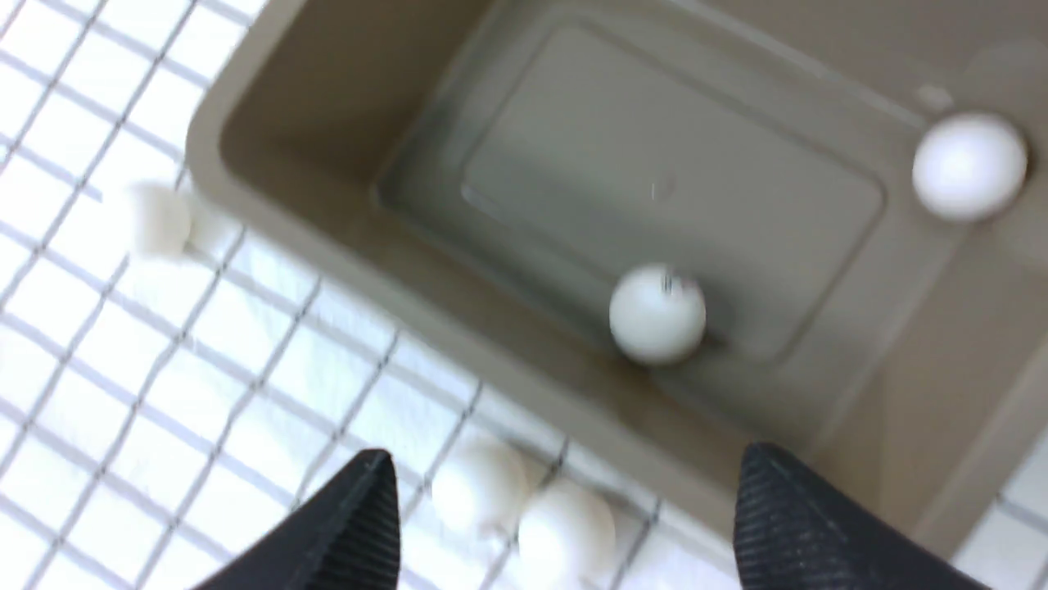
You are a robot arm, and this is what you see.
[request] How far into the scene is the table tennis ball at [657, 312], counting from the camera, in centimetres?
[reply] 30.1
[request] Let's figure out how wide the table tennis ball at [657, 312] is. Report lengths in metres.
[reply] 0.039
